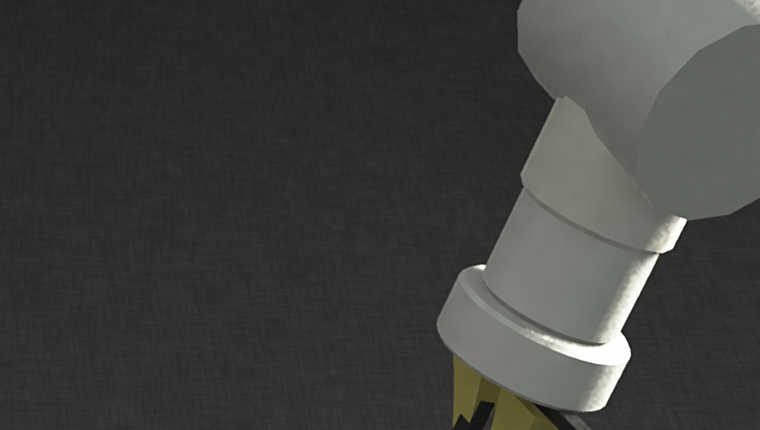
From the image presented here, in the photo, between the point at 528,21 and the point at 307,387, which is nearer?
the point at 528,21

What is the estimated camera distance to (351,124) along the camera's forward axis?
11.290ft

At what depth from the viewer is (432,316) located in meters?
2.99

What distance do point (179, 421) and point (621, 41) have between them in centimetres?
205.9

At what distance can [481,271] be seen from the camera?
0.79 m

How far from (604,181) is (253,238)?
7.835 feet

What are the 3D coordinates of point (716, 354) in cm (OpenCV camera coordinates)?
(54.8, 22.7, 300.9)

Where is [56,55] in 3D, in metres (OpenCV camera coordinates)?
(-0.613, -0.302, 3.502)

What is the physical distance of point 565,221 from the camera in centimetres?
74.3

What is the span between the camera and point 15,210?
3.08 m

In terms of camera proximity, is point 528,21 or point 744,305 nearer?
point 528,21

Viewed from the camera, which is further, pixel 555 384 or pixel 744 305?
pixel 744 305

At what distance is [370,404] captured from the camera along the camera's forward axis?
278.8cm

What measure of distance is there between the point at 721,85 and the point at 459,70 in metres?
2.98

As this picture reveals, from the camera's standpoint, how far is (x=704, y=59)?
0.69m

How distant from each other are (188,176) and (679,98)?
257.4cm

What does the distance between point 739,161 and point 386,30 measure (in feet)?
10.03

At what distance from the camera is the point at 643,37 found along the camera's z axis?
70.3 centimetres

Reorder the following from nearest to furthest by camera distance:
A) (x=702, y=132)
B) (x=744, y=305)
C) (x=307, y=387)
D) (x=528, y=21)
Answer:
(x=702, y=132)
(x=528, y=21)
(x=307, y=387)
(x=744, y=305)

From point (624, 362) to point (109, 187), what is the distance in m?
2.46

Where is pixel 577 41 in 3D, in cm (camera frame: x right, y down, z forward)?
(7.8, -6.9, 73.1)

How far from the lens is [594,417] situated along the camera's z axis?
283.5 centimetres

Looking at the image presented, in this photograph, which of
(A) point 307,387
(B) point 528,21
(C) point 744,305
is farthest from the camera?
(C) point 744,305
